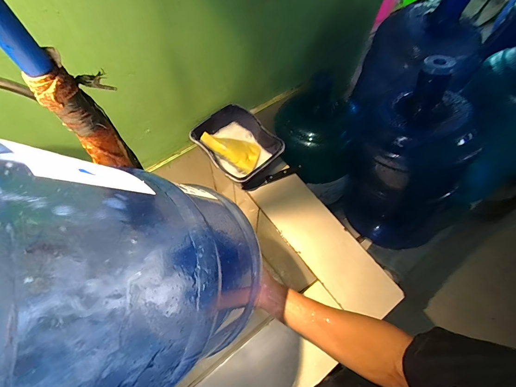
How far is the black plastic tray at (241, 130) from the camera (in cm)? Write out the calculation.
Edges: (211, 114), (266, 169)
Actual size ≈ 19.8 cm
Size in pixels = √((266 − 211)² + (169 − 114)²) = 78 px
Focal length ≈ 270 px
Depth = focal length × actual size / size in pixels = 270 × 19.8 / 78 = 68.5 cm
